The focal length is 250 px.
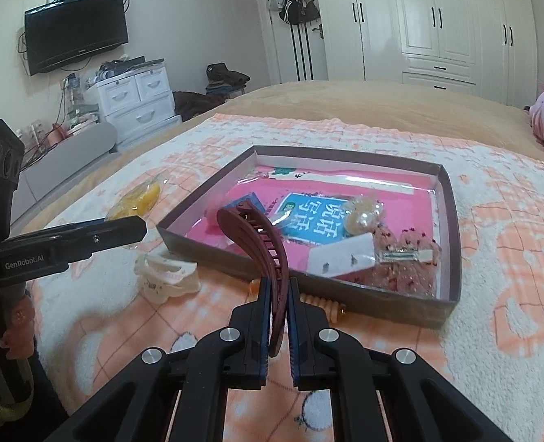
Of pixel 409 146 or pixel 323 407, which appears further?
pixel 409 146

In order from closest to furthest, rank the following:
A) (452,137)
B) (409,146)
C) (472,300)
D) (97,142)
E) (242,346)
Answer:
(242,346) < (472,300) < (409,146) < (452,137) < (97,142)

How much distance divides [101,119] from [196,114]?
2.293ft

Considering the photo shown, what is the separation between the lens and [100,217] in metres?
0.382

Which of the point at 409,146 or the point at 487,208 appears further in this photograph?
the point at 409,146

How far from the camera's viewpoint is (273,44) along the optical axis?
9.189 feet

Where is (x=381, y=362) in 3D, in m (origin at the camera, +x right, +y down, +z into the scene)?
(0.036, 0.047, 0.068)

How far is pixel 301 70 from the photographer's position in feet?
9.478

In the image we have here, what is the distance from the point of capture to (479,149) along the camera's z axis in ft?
1.322

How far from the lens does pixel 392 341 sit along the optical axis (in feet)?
0.522

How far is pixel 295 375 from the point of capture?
6.7cm

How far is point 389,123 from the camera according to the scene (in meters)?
0.570

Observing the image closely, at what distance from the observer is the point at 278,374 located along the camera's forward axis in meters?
0.154

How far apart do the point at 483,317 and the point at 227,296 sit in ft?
0.767

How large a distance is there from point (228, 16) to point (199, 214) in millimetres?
3002

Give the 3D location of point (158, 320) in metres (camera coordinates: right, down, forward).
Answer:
(-0.105, 0.091, 0.202)

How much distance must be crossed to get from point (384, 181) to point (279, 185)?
15.4 cm

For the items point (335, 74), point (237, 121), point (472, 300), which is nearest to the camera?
point (472, 300)

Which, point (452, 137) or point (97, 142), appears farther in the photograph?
point (97, 142)

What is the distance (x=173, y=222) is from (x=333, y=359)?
0.262 m

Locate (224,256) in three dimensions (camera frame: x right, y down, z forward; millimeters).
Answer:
(-43, 32, 223)

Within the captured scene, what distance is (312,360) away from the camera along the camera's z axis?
71mm

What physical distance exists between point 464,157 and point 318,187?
32.1 centimetres
